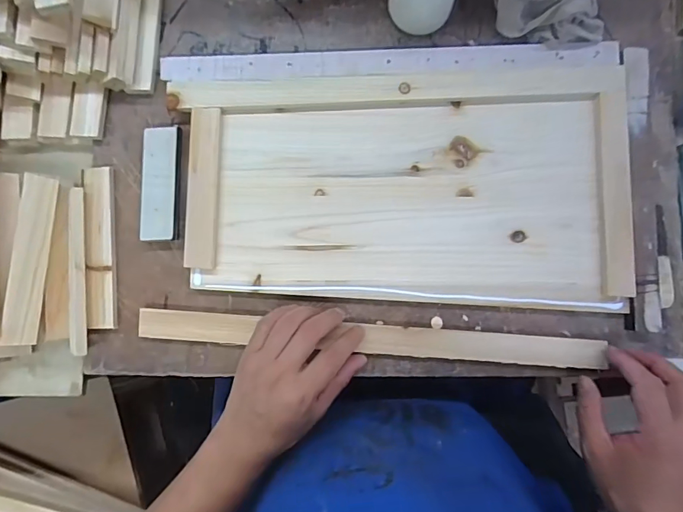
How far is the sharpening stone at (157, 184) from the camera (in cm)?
42.0
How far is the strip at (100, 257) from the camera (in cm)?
41.2
